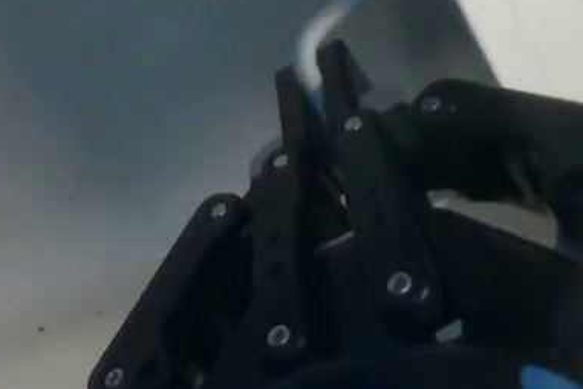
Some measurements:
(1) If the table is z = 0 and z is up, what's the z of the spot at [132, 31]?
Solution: 0.0 cm
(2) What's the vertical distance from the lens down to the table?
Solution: 49.8 cm
